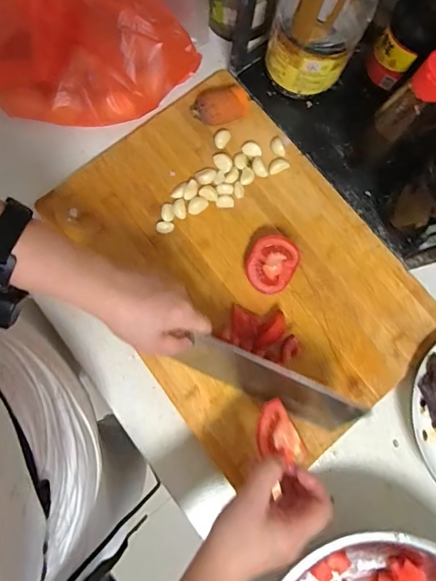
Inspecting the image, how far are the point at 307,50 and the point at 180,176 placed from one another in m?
0.210

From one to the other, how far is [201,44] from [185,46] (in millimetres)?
49

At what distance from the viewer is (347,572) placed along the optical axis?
0.519 metres

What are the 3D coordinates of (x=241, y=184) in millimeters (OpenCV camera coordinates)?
(28, -141, 526)

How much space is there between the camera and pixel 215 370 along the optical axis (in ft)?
1.667

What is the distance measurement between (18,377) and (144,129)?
1.082 ft

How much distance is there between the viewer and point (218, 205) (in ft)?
1.718

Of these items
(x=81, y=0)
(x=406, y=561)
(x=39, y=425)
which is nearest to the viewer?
(x=39, y=425)

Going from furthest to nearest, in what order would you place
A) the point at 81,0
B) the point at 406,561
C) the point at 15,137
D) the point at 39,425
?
1. the point at 15,137
2. the point at 406,561
3. the point at 81,0
4. the point at 39,425

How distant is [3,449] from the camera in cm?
33.7

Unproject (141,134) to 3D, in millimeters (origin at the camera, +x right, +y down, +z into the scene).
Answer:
(-102, -212, 532)

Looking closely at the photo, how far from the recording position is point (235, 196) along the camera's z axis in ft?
1.727

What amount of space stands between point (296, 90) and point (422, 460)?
1.488ft

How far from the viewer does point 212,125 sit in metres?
0.519

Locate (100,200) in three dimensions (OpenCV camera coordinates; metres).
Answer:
(-0.148, -0.120, 0.522)

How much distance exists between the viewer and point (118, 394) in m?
0.526

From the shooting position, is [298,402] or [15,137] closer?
[298,402]

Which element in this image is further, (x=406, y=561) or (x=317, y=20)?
(x=406, y=561)

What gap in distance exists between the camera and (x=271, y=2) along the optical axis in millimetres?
489

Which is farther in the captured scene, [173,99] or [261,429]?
[173,99]

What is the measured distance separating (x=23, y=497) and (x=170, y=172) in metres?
0.362

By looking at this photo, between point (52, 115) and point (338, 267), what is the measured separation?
0.408 m

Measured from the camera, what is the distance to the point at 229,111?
50.9 centimetres
